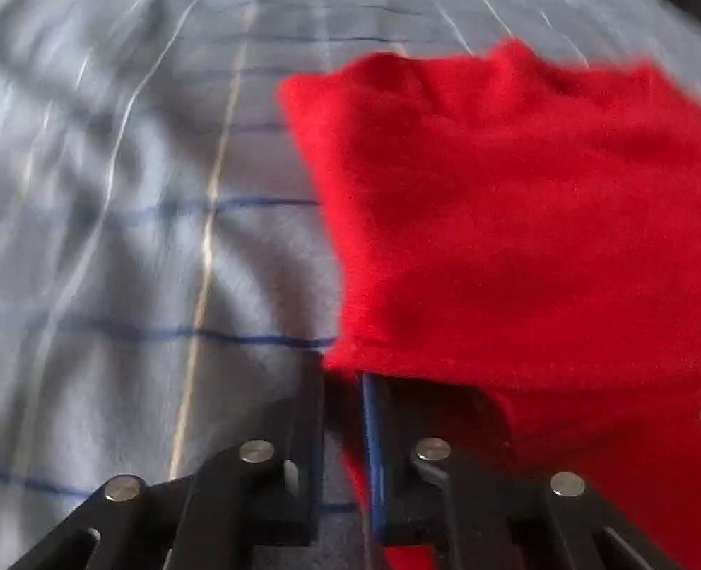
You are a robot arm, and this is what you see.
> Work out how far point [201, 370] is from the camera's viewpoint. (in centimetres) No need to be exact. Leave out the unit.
11
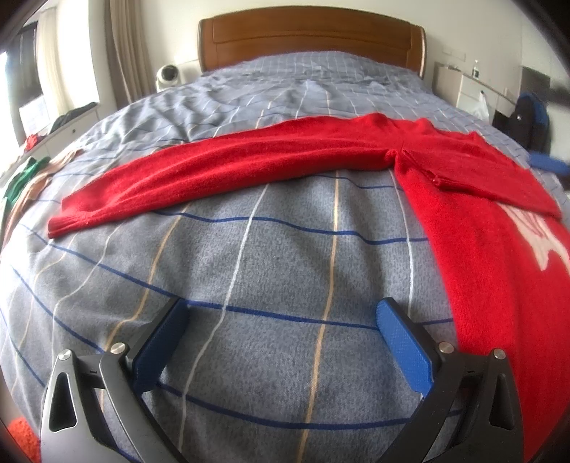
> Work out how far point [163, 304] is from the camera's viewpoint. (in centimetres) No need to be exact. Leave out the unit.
9
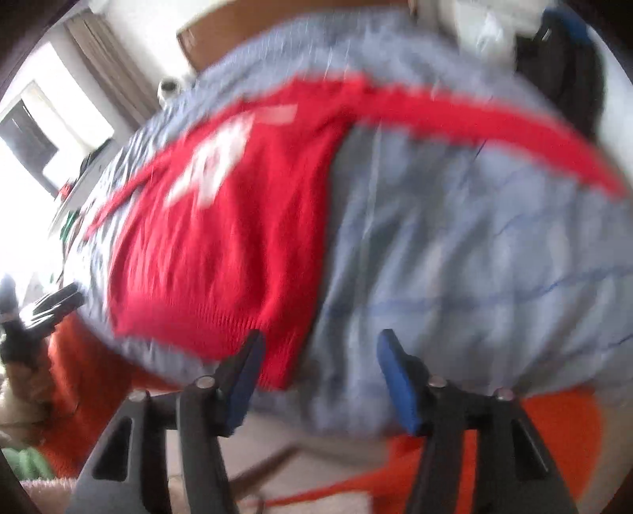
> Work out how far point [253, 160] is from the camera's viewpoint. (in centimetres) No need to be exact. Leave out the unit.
25
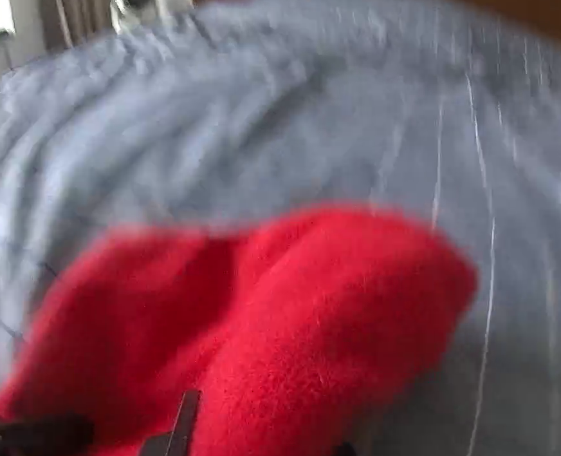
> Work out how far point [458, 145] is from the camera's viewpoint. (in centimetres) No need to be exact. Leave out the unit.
42
